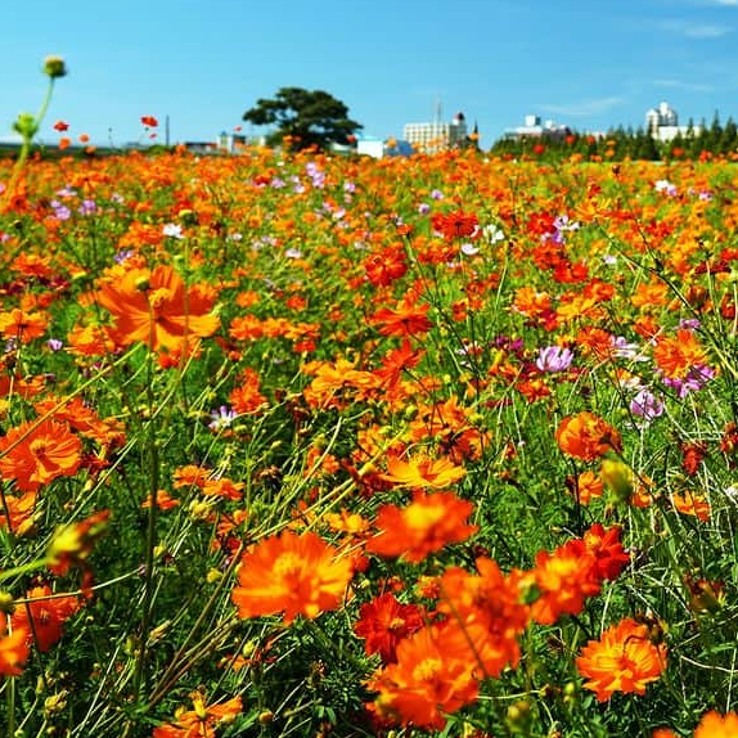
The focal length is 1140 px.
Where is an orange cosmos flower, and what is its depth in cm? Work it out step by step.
Location: (292, 577)
Opposite edges: (232, 590), (351, 566)
Span in pixels = √((351 - 232)² + (590 - 566)²) = 121 px
Actual span ≈ 6.3 cm
Distance = focal length · actual span / span in pixels = 1140 · 6.3 / 121 = 59.4 cm
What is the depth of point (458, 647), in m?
0.546
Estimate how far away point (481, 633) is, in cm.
54.5
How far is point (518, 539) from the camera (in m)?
1.007
